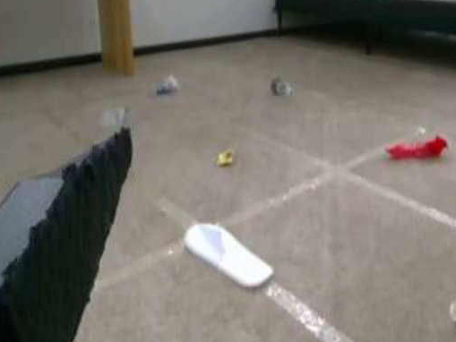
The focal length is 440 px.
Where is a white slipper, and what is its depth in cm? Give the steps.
Location: (210, 243)
Edges: (218, 269), (237, 241)
Span in the image = √((237 - 218)² + (269 - 241)²) = 34 px
Physical span ≈ 8.3 cm
Depth = focal length · physical span / span in the image = 440 · 8.3 / 34 = 107.4 cm
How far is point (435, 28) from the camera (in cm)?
293.8
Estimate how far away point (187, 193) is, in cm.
132.7
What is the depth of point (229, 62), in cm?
297.2
